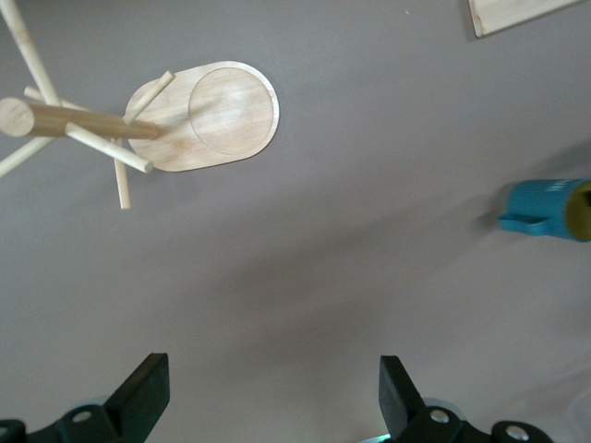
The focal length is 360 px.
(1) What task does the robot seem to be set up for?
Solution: Hanging a mug on a rack
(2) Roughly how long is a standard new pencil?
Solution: A standard new pencil is about 19 centimetres long.
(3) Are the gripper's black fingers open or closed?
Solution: The fingers are open, with a wide gap between them.
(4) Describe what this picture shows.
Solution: A gripper's two black fingers reach over a grey surface with a wooden peg stand, a blue mug with a yellow inside, and the corner of a pale wooden piece.
(5) Would you say the table at (272, 369) or the point at (206, 107) is farther from the camera?
Solution: table at (272, 369)
(6) What's the camera's distance to the point at (425, 275)? I need it in cm. Number only.
Solution: 59.7
